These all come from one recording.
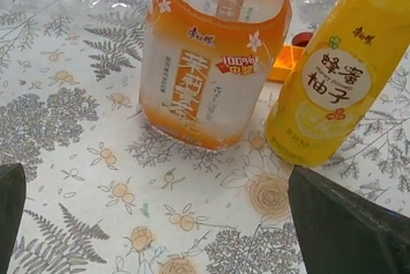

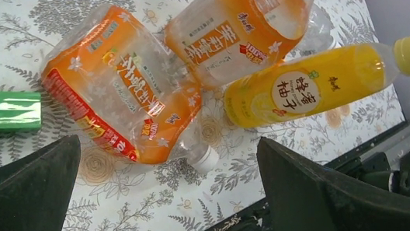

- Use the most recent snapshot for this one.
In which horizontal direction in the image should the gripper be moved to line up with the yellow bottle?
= right
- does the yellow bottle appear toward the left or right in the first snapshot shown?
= right
